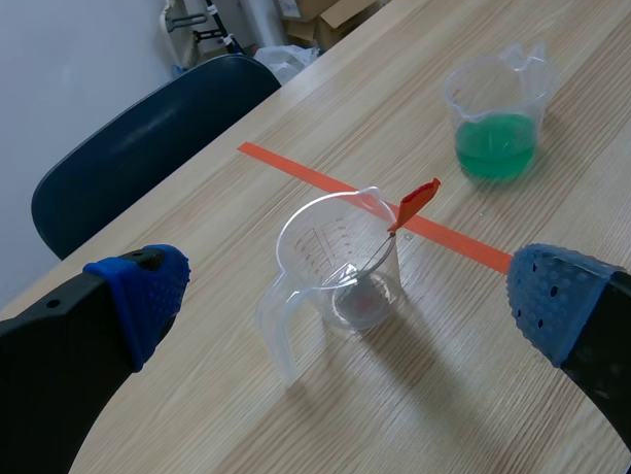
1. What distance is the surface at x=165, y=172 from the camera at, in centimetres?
63.0 centimetres
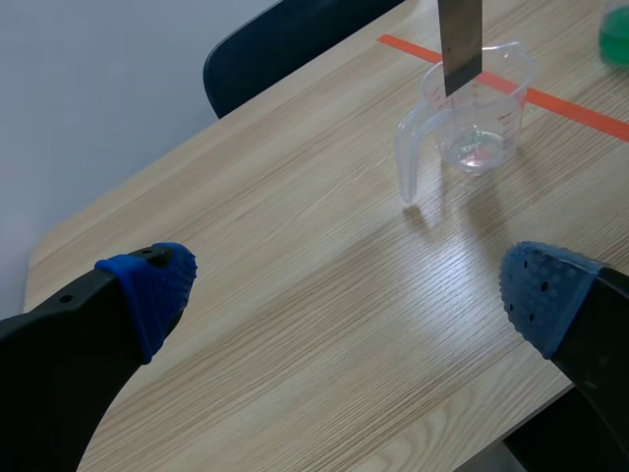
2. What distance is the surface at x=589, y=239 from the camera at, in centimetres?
29.9 centimetres
